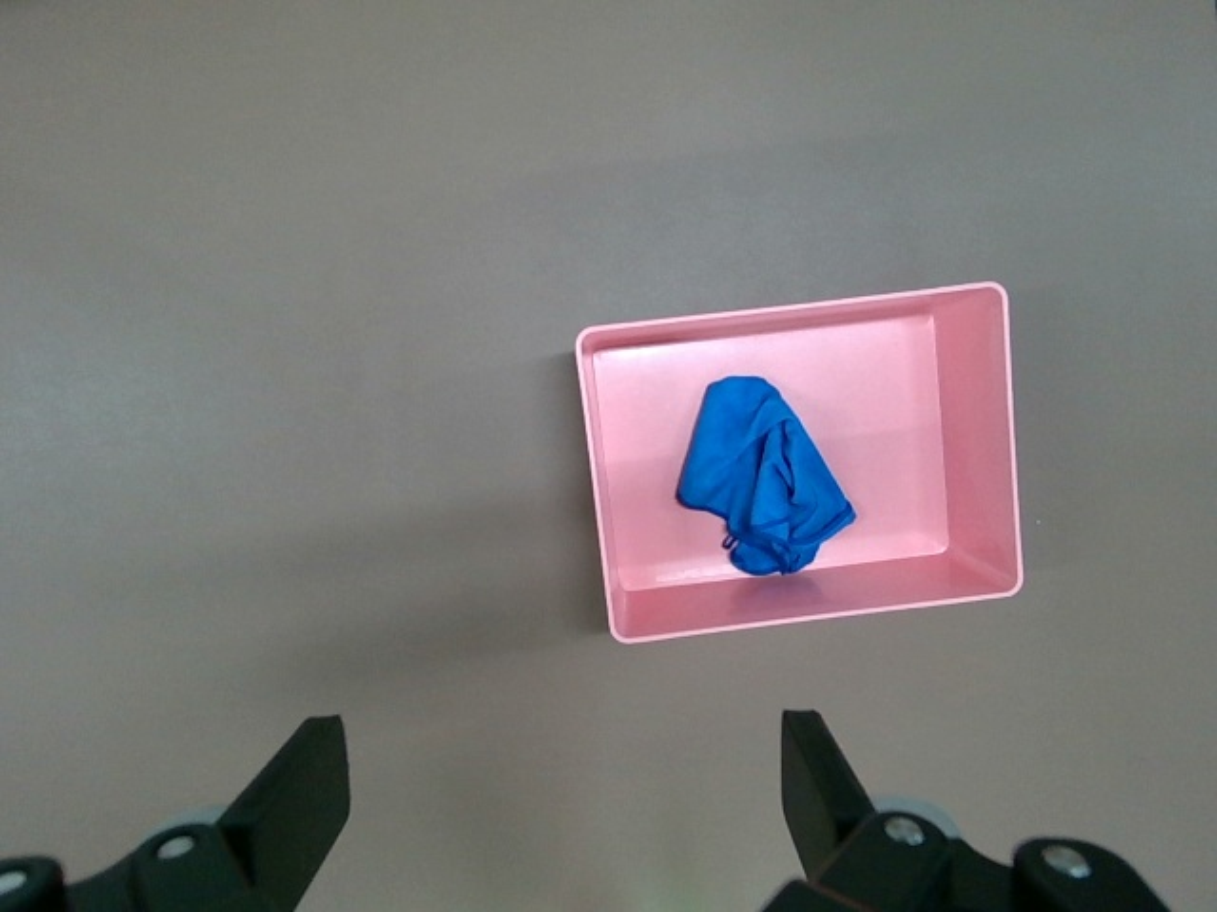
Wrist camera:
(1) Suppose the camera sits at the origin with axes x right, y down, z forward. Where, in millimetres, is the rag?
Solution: (121, 14, 600)
